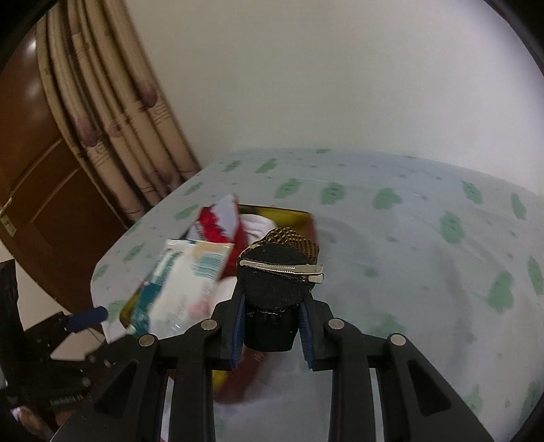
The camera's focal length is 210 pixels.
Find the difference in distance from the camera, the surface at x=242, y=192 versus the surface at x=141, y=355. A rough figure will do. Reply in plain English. Looks like 0.39 meters.
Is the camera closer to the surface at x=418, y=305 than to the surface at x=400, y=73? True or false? True.
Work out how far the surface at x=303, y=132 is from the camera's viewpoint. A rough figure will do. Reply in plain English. Close to 0.49 meters.
